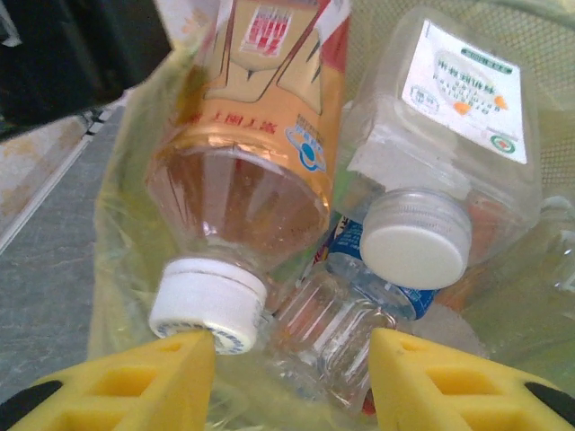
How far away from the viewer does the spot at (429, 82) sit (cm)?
That's 15.8cm.

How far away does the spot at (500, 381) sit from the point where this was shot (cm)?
It's roughly 6.4cm from the lens.

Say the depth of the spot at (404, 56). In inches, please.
Approximately 6.6in.

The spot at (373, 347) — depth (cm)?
9.0cm.

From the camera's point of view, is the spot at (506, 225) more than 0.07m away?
Yes.

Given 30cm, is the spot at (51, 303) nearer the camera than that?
No.

